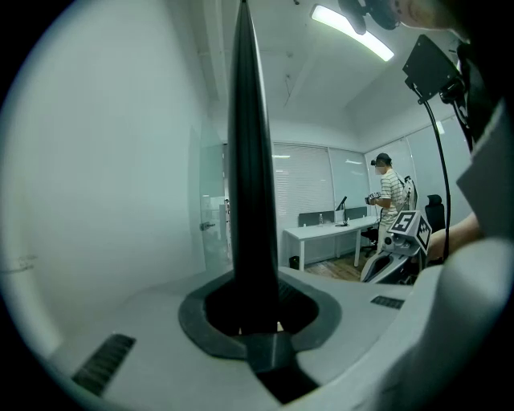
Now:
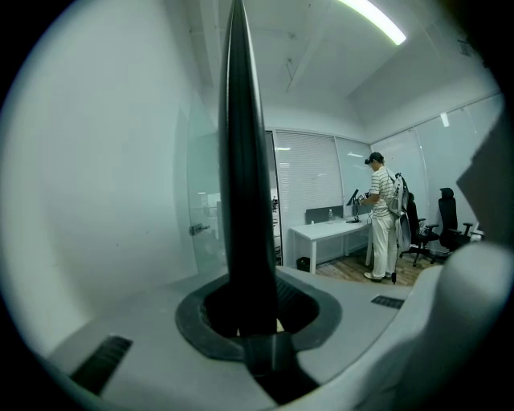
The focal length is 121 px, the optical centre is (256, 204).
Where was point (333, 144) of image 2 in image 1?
[327, 154]
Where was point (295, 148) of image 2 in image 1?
[291, 158]
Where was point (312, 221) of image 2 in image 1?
[304, 224]
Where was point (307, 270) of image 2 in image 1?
[298, 267]
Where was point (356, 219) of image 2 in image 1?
[345, 223]
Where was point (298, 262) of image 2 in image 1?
[290, 261]
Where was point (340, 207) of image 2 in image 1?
[332, 212]
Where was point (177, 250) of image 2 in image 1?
[190, 242]
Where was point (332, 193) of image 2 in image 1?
[324, 199]
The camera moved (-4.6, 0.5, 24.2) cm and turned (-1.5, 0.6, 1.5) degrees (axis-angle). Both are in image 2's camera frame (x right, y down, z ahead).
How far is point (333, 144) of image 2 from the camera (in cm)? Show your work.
Match in image 1: (327, 154)
Lens distortion: too large to triangulate
Estimated depth ~ 183.5 cm
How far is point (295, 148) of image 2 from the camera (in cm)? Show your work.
Match in image 1: (291, 158)
Lens distortion: small
Without the rotation = (291, 158) rotated by (1.5, -0.6, -1.5) degrees = (289, 154)
Parallax in x = 289 - 295 = -6 px, too small to triangulate
Estimated depth ~ 175.2 cm
